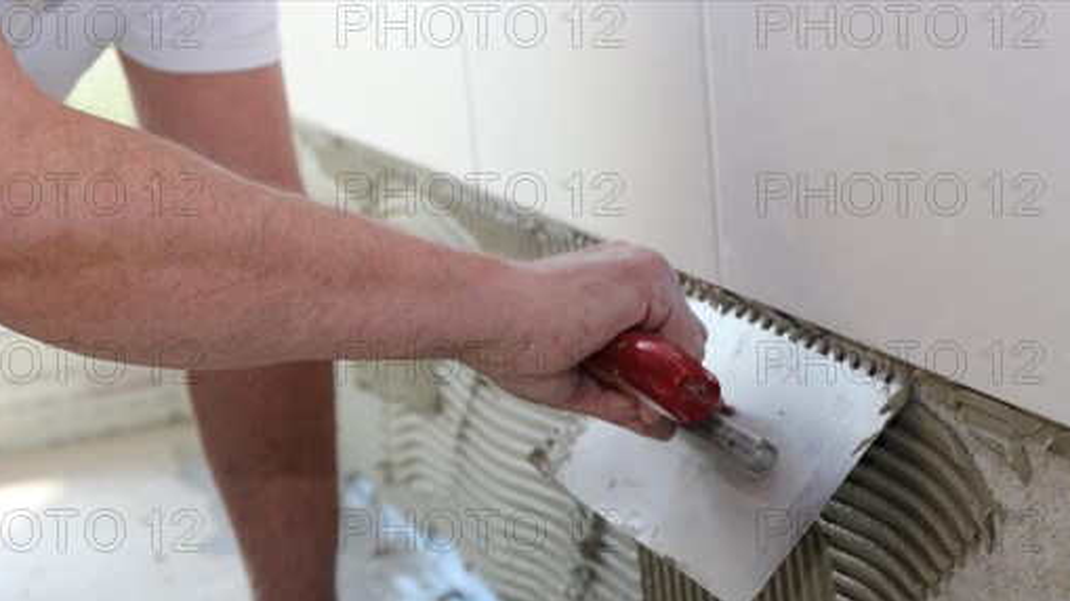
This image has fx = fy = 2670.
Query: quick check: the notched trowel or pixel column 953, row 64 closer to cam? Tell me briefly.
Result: I'd say pixel column 953, row 64.
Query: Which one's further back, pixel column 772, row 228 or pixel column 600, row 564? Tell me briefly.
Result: It's pixel column 600, row 564.
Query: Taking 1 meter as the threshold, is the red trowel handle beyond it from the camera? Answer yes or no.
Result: Yes
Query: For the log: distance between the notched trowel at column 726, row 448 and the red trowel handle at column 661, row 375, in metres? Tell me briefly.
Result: I get 0.09 meters.
